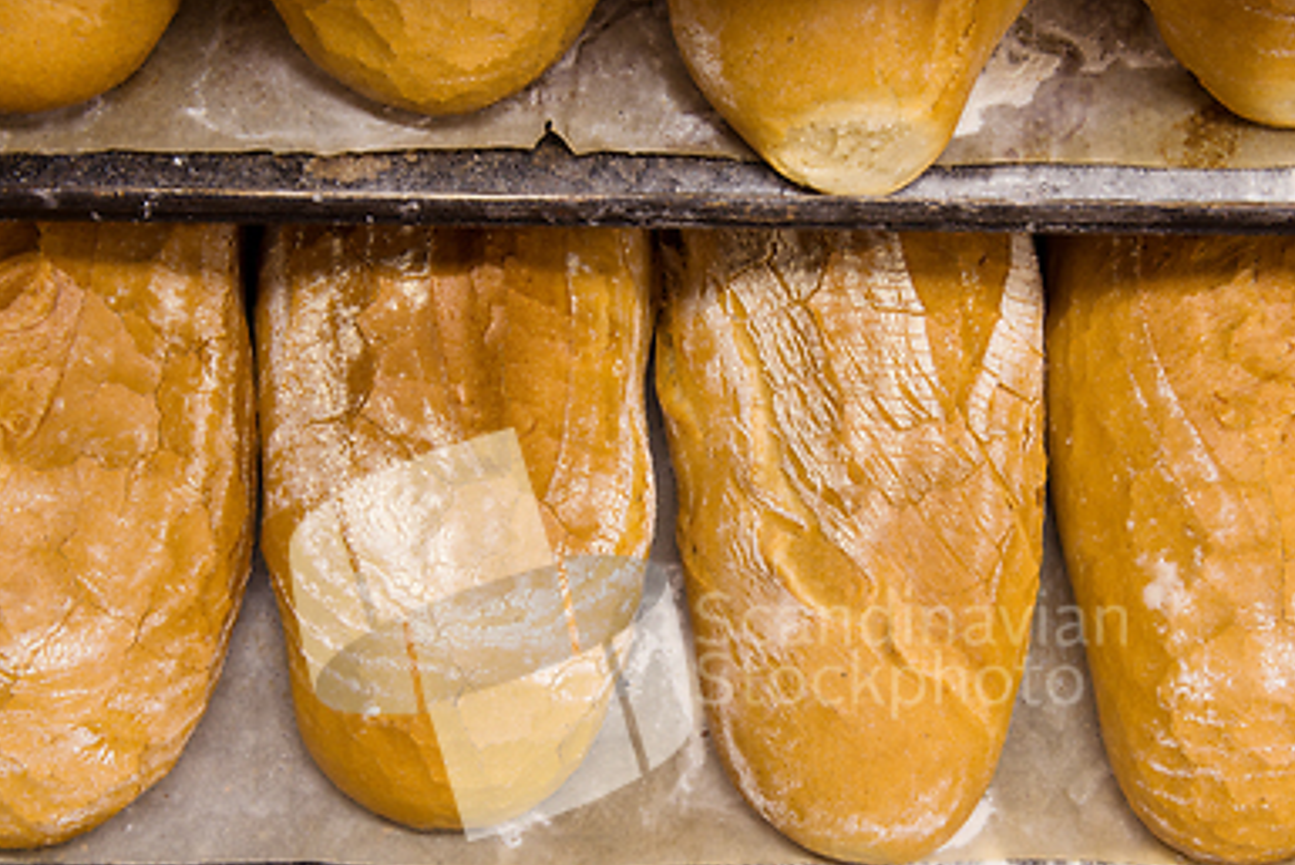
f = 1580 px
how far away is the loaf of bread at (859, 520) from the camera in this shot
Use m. 0.552m
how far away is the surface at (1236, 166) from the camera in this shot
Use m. 0.490m
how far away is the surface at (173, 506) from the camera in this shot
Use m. 0.558m
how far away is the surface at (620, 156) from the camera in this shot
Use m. 0.487m
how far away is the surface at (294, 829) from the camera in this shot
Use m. 0.585m
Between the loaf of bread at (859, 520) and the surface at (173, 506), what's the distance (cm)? 24.1cm
